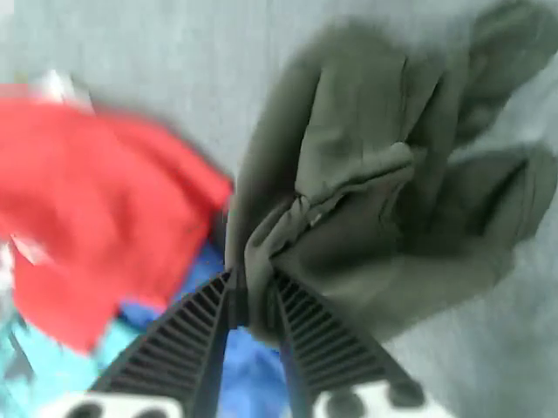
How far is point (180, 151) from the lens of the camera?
0.285 meters

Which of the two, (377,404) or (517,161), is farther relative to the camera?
(517,161)

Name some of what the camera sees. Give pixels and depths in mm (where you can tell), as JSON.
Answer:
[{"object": "teal shirt", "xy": [25, 367], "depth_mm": 261}, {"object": "red shirt", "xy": [96, 199], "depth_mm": 249}, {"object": "blue shirt", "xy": [142, 314], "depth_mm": 242}, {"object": "grey table cover", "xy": [157, 62], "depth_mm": 306}, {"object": "dark olive shirt", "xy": [376, 199]}]

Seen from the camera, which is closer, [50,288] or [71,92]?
[50,288]

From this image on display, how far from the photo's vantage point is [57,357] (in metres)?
0.244

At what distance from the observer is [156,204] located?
0.261 meters

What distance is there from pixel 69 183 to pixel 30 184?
2.8 centimetres

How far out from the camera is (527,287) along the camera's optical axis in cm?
25.0

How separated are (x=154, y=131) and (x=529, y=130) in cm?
24.9

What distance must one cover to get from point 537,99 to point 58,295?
0.314 m

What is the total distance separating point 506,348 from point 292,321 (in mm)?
216

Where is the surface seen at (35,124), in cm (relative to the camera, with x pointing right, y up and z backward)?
(-16.5, 5.8, -26.9)

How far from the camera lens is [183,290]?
22.9 centimetres

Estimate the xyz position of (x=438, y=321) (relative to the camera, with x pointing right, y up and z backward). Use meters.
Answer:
(0.107, -0.074, -0.262)

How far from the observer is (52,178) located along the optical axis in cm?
25.3

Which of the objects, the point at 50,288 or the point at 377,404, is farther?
the point at 50,288

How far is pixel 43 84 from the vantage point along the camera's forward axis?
33.0cm

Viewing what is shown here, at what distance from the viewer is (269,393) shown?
24.2cm
